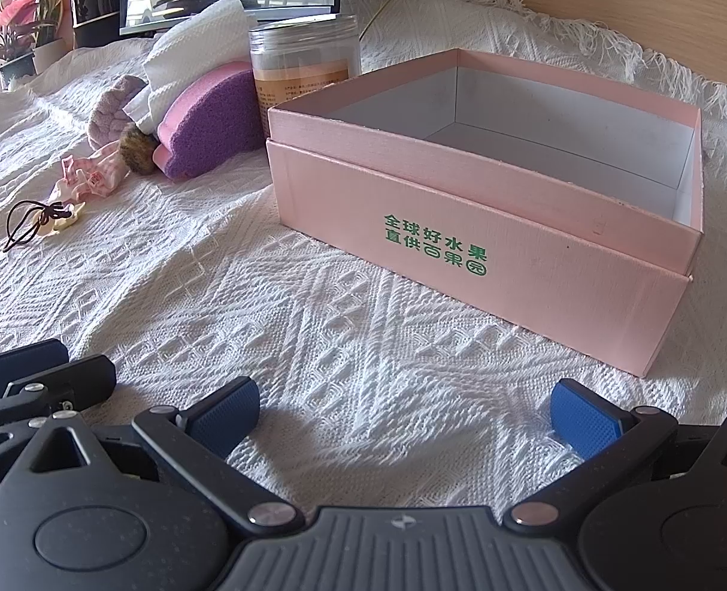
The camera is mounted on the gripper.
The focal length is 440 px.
- Range to the spot at x=154, y=439?
1: 140 millimetres
2: 78 millimetres
3: 43 millimetres
4: 24 millimetres
- 2: 78 millimetres
- Range to the spot at x=531, y=461?
1: 78 millimetres
2: 130 millimetres
3: 215 millimetres
4: 47 millimetres
- 2: 130 millimetres
- Range to the spot at x=630, y=461?
1: 36 millimetres
2: 65 millimetres
3: 116 millimetres
4: 208 millimetres
- 2: 65 millimetres
- Range to the spot at x=141, y=58?
1: 52 millimetres
2: 115 millimetres
3: 253 millimetres
4: 555 millimetres
- 4: 555 millimetres
